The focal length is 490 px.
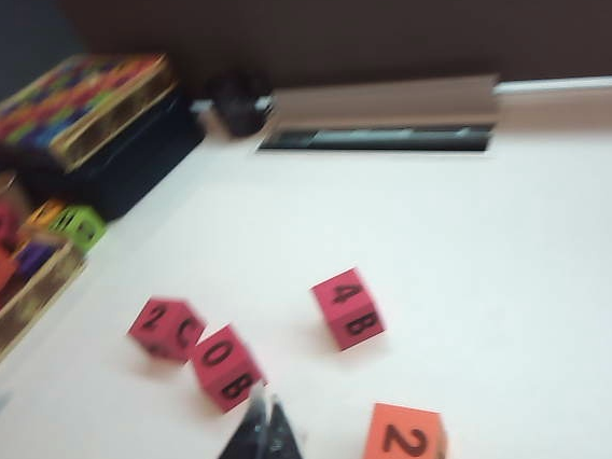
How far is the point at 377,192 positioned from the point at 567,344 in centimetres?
29.8

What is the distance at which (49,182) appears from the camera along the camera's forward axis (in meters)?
0.779

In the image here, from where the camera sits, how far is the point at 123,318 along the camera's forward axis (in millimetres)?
628

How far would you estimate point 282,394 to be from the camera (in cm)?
47.5

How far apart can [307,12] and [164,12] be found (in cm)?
26.7

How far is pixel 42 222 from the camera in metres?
0.770

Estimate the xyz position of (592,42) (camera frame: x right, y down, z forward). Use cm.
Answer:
(35.1, -23.0, 59.6)

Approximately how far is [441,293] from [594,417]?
0.168m

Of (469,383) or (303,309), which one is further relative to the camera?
(303,309)

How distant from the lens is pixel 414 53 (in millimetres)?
700

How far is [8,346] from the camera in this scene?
65.2 centimetres

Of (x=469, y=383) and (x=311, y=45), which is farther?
(x=311, y=45)

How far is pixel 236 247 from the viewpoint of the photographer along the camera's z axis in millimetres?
657

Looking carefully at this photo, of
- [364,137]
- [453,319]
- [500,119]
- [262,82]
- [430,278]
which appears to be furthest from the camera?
[262,82]

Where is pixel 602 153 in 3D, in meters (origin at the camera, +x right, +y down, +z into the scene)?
(0.343, -0.088, 0.563)

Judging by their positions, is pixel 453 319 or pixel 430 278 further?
pixel 430 278

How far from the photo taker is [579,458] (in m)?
0.358

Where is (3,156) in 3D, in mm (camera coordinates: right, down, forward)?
(-525, -127, 862)

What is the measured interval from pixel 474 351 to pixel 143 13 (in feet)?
2.507

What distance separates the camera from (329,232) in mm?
620

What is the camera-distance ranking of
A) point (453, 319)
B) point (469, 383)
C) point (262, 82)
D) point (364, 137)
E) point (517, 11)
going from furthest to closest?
1. point (262, 82)
2. point (364, 137)
3. point (517, 11)
4. point (453, 319)
5. point (469, 383)

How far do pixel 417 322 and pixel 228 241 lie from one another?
11.62 inches

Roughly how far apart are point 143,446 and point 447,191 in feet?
1.435
